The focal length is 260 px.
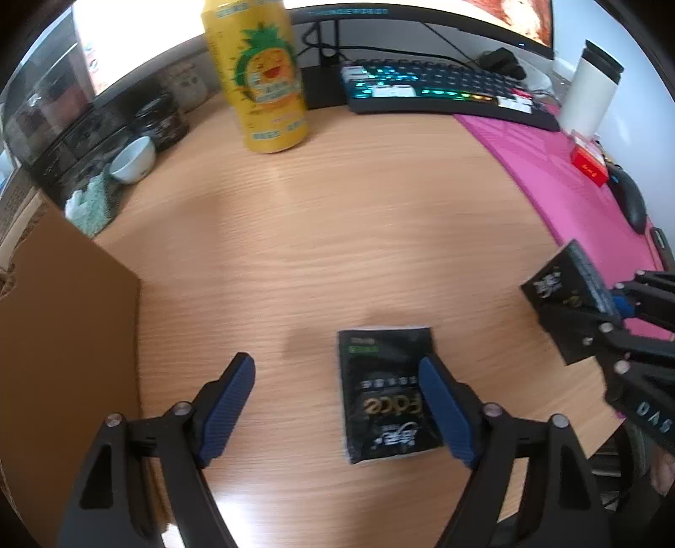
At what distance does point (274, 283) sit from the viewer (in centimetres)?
14.4

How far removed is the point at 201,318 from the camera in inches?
5.40

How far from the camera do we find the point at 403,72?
8.20 inches

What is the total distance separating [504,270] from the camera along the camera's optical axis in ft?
0.456

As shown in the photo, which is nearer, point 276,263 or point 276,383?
point 276,383

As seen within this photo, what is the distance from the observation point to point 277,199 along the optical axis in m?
0.171

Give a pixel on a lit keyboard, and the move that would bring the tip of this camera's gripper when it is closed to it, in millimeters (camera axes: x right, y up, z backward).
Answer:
(439, 93), offset (107, 229, -67)

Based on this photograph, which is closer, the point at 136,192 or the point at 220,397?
the point at 220,397

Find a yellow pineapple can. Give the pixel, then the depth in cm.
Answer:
[257, 72], 12.5 cm

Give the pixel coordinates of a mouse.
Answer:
[633,202]

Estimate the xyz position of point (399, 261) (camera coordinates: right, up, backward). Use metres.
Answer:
(0.037, 0.012, -0.145)

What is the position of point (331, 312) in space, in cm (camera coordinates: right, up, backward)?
(-0.2, -1.6, -13.5)

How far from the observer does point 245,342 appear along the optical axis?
0.428 feet

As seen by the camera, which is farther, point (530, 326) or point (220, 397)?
point (530, 326)

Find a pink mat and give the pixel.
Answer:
[570, 181]

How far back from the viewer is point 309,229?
0.518 feet

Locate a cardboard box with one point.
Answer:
(63,337)

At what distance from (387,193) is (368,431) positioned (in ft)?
0.476

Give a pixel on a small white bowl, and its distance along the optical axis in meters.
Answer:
(133,160), 0.185 meters

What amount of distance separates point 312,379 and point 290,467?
0.048m

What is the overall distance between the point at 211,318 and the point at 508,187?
240mm

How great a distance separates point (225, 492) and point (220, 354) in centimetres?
8.0

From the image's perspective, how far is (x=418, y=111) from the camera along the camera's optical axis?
21.7 centimetres
